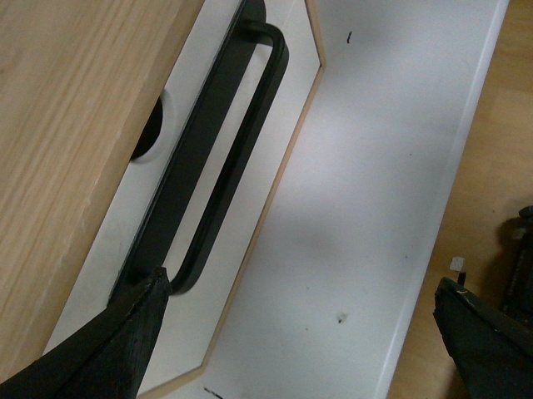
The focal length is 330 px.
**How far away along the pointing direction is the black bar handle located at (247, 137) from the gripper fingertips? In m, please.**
0.098

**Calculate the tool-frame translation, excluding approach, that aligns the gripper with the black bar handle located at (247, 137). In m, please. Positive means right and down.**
(-0.019, -0.010)

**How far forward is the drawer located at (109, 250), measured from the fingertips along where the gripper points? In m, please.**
0.050

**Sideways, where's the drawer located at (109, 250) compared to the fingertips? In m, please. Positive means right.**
-0.085

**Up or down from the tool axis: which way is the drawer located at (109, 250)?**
down

